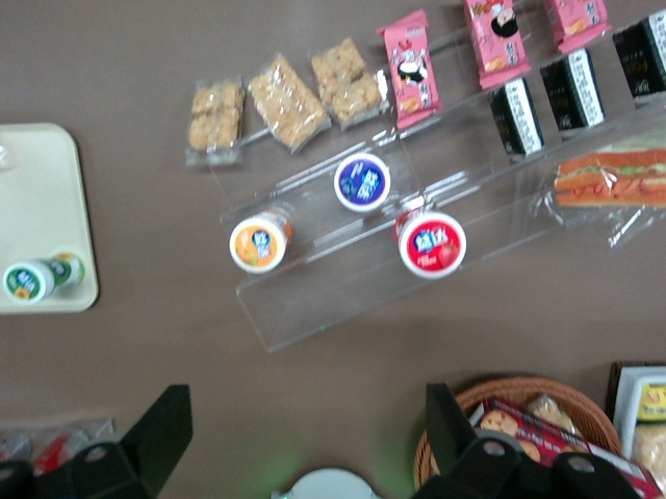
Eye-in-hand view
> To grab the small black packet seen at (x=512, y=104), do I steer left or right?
right
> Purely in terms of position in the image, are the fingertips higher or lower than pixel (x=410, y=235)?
lower
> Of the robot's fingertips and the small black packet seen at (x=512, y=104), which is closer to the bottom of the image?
the robot's fingertips
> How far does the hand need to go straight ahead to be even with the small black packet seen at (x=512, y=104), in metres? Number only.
0.261
